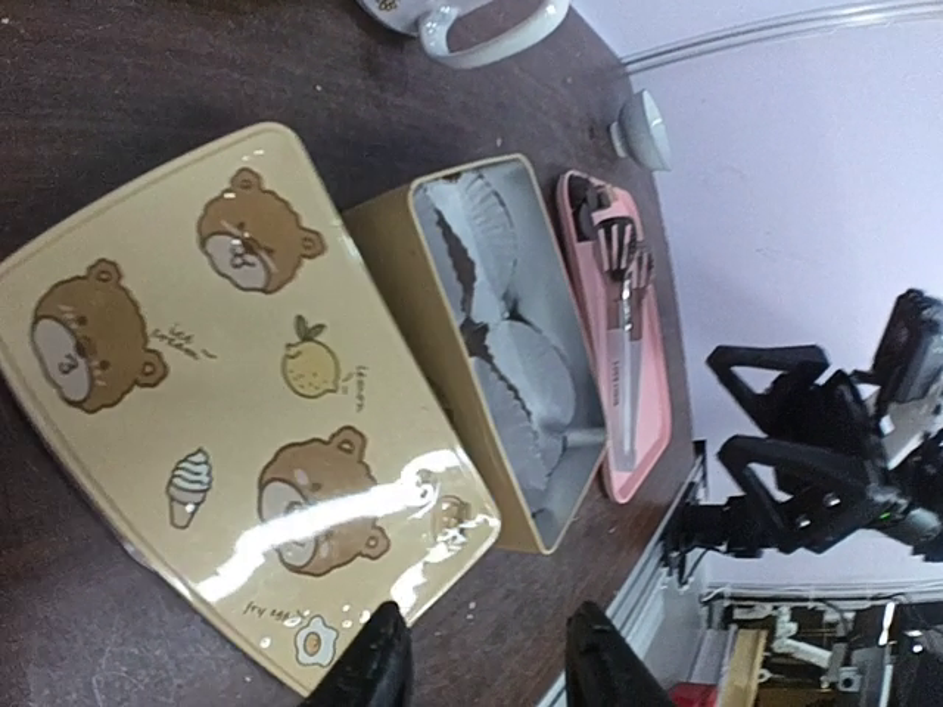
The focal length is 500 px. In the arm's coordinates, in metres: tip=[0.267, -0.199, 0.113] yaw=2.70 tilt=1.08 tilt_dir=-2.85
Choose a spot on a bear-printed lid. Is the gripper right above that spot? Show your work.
Bear-printed lid: at (204, 354)
Where the gripper would land: (269, 561)
Error right in the picture ≈ -0.030 m
Error up in the picture ≈ 0.063 m
Picture right, in the arm's axes = (cos(yaw), sin(yaw)) = (cos(2.70), sin(2.70)) = (-0.904, 0.427)
Picture up, in the arm's axes = (-sin(yaw), cos(yaw)) = (-0.427, -0.904)
Move = error right * picture right + error up * picture up = -0.030 * (-0.904, 0.427) + 0.063 * (-0.427, -0.904) = (0.000, -0.070) m
New position = tip + move = (0.267, -0.199) + (0.000, -0.070) = (0.267, -0.269) m
Length of the move = sqrt(0.000^2 + (-0.070)^2) = 0.070 m
Lined up (within 0.02 m)? 0.070 >= 0.02, so no
